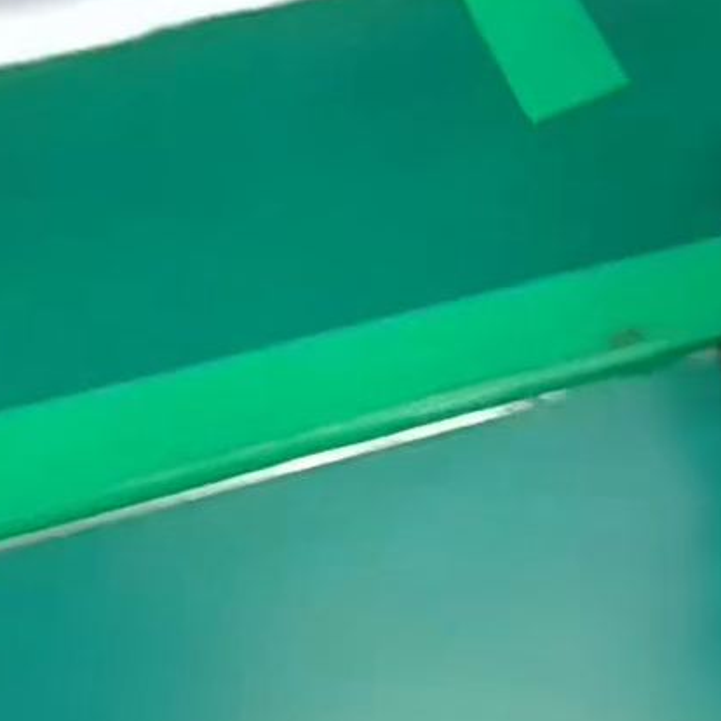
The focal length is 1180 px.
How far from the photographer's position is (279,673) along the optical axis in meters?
0.510

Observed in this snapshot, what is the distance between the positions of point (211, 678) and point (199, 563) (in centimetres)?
4.9

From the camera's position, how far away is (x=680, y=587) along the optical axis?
0.467 meters

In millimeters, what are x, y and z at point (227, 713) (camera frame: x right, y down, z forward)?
(-57, 148, 510)

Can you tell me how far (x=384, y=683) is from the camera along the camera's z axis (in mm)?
506

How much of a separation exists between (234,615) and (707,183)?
10.21 inches

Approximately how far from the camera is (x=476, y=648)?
0.499 m

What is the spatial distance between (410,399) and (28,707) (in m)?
0.208

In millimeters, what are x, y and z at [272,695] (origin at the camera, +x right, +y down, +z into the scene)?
(-38, 140, 510)

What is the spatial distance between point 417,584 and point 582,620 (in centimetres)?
6.7

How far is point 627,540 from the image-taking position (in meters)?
0.477

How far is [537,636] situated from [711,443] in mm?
105

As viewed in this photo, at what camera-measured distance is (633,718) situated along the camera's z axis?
474mm

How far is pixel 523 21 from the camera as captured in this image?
0.478m

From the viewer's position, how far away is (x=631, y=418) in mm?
473

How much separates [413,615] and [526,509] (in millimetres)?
65

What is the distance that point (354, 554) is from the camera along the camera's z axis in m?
0.509

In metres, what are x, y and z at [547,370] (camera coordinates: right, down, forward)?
(0.066, 0.003, 0.433)
